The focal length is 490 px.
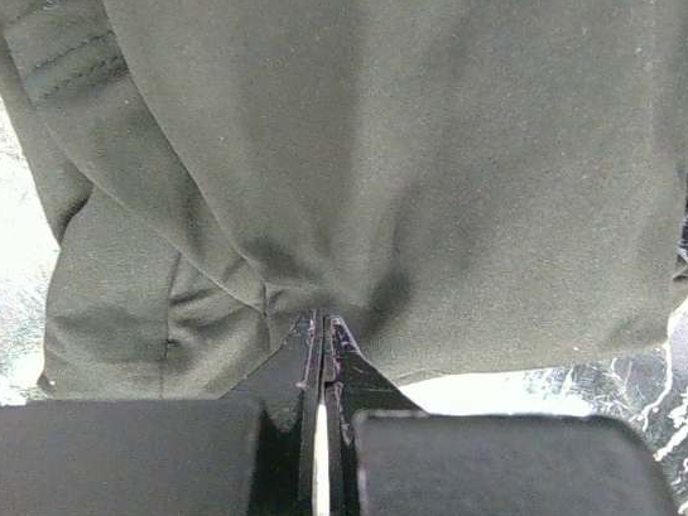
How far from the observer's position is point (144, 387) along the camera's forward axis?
0.568 ft

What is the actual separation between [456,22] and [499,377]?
178 mm

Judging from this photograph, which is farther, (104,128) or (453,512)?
(104,128)

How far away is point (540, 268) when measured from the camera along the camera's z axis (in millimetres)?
130

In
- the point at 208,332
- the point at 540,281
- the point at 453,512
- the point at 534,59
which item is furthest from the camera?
the point at 208,332

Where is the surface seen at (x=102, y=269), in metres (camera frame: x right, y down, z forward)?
(-0.078, 0.004, 0.156)

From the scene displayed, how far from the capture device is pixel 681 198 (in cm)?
14.2

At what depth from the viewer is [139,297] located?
0.165 meters

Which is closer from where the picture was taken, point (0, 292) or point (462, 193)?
point (462, 193)

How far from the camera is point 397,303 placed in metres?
0.147

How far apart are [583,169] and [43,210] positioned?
156mm

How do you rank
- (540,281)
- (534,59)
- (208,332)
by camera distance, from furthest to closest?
(208,332)
(540,281)
(534,59)

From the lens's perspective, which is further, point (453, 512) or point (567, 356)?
point (567, 356)

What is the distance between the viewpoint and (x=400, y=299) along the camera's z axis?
14.5 cm

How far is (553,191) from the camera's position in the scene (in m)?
0.124

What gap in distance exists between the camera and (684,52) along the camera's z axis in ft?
0.406

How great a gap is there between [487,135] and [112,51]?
0.093m

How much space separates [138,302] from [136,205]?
47 millimetres

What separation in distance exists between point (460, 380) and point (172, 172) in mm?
167

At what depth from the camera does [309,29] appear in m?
0.110

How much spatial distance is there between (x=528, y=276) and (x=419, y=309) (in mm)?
31

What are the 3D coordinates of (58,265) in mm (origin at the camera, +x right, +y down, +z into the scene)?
(-91, 2, 154)

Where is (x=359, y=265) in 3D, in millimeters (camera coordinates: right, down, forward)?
(4, 2, 147)
